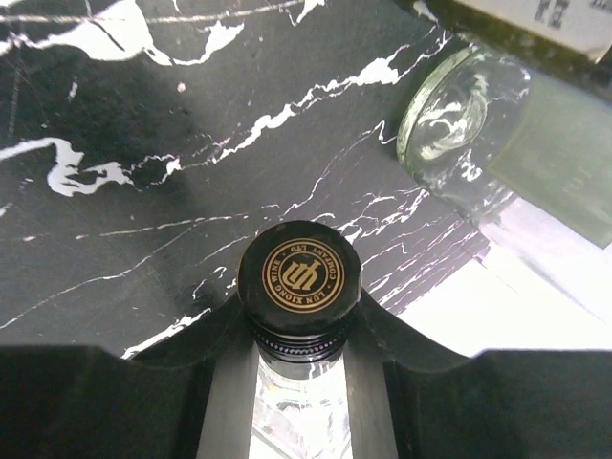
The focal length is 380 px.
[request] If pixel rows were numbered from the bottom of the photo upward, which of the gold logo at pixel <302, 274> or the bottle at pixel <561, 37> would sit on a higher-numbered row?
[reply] The bottle.
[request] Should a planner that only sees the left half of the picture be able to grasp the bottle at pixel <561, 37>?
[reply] No.
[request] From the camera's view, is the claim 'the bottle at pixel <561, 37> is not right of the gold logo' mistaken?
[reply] Yes.
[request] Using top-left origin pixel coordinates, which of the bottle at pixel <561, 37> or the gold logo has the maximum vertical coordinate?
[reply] The gold logo.
